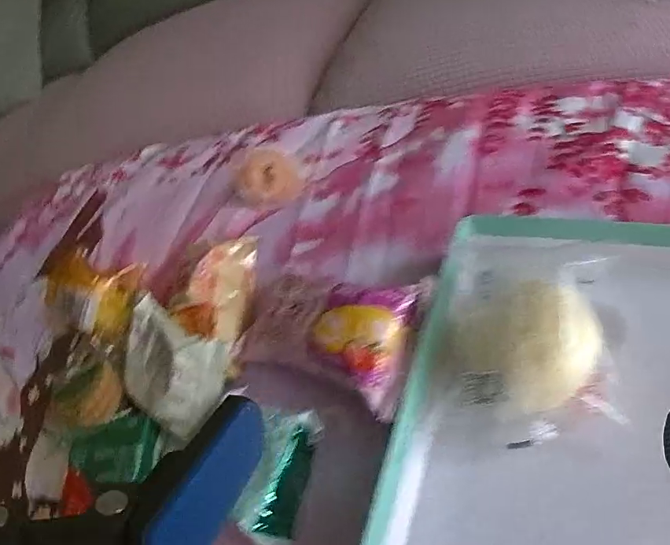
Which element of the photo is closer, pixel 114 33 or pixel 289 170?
pixel 289 170

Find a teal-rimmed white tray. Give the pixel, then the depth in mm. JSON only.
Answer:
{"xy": [389, 458], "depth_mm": 180}

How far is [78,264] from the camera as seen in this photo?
1.050 feet

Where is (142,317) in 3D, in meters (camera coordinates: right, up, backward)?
(-0.113, -0.026, -0.266)

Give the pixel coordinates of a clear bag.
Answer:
(521, 341)

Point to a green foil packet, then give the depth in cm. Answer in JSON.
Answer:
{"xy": [283, 475], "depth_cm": 20.2}

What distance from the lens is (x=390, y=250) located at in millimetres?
283

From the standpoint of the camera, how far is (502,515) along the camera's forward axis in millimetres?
173

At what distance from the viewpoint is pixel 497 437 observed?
0.20 meters

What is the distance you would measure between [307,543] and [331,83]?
44.0 cm

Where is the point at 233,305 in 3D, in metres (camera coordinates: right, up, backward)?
(-0.059, -0.019, -0.276)

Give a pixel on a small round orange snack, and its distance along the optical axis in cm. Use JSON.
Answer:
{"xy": [266, 174], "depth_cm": 34.3}

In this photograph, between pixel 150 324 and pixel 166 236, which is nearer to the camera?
pixel 150 324

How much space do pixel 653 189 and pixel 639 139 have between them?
0.178 ft

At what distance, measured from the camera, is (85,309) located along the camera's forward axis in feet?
0.97

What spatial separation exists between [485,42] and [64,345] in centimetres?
45.9

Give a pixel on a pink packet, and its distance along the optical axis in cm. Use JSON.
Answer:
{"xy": [366, 332], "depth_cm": 20.8}

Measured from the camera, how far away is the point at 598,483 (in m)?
0.16

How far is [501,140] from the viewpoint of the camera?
310 millimetres

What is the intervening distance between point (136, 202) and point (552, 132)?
356mm

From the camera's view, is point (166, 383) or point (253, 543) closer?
point (253, 543)

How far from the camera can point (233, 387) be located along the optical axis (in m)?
0.26
